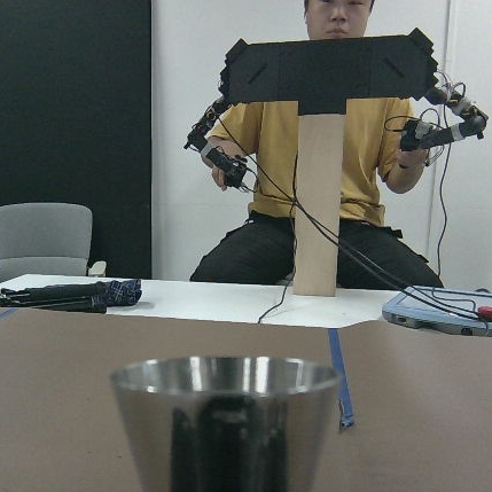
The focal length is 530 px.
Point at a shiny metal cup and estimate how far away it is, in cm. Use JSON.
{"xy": [201, 432], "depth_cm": 19.6}
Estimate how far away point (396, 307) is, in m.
0.99
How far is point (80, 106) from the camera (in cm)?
239.3
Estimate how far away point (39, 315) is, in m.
0.67
